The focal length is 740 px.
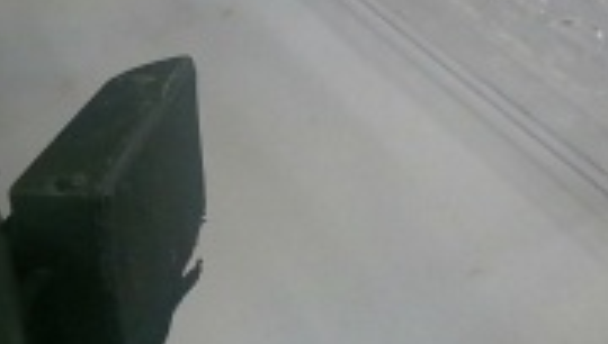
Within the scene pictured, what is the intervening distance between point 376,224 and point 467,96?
0.062 meters

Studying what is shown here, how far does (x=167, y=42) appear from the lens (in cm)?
28.6

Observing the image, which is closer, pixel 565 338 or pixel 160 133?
pixel 160 133

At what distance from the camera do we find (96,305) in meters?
0.077

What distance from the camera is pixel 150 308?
8.5 cm

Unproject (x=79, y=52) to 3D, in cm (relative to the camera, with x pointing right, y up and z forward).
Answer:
(-8.6, 4.7, 28.7)

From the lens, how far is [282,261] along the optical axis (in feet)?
0.721

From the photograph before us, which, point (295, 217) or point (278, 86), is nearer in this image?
point (295, 217)

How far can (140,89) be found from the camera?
0.095 meters

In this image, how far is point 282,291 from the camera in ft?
0.702

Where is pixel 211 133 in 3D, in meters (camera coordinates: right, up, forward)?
(-0.031, 0.014, 0.254)

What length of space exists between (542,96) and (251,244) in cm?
10.4

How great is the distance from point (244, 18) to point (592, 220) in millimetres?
153

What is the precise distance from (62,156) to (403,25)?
215 mm

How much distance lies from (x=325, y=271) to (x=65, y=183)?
146 mm

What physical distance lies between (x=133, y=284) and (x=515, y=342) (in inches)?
5.59

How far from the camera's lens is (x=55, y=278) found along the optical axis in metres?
0.076

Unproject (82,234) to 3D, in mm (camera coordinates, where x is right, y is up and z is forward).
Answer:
(-21, -6, 74)

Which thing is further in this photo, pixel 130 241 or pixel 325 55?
pixel 325 55

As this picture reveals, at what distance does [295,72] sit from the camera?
268 millimetres

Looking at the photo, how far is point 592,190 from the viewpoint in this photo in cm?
22.3

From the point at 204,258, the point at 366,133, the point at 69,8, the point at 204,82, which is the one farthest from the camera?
the point at 69,8

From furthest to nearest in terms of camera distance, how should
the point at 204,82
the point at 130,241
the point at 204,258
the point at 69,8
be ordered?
the point at 69,8
the point at 204,82
the point at 204,258
the point at 130,241
